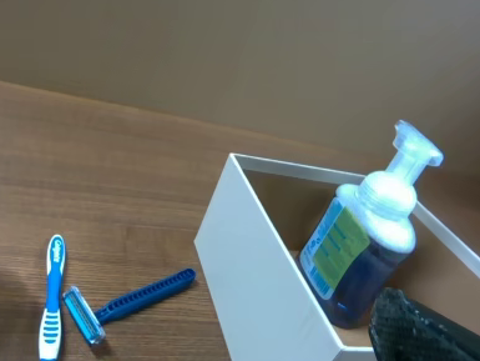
### Approaching the blue razor at 173,284 to sweep it over to the blue toothbrush at 57,252: come at it from the right or left, in camera terms?
right

### A mislabeled point sits on the blue toothbrush at 57,252 although it was supposed to mark the blue razor at 173,284. Is the mistake an offset to the right or left?
left

